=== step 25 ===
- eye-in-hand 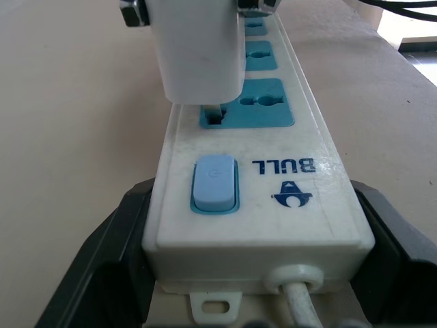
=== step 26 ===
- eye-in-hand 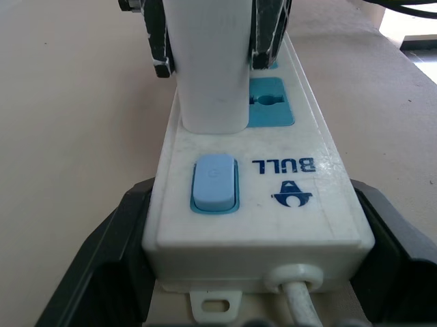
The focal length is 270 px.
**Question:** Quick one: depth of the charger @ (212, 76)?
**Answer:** Maybe 0.073 m.

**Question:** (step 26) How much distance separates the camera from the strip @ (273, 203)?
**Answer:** Estimated at 0.071 m.

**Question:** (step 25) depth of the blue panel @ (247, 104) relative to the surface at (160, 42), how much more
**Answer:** The blue panel @ (247, 104) is farther by 0.037 m.

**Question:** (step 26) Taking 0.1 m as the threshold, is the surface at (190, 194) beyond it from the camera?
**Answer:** no

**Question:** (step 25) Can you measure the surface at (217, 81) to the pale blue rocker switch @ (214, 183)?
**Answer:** I'd say 0.029 m.

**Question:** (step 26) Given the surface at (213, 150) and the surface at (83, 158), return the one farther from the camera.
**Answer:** The surface at (83, 158).

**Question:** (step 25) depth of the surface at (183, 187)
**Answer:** 0.074 m from the camera.

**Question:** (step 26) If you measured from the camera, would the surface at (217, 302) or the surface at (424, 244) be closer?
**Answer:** The surface at (424, 244) is nearer.

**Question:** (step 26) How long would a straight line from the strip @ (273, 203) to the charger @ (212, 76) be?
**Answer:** Roughly 0.038 m in a straight line.

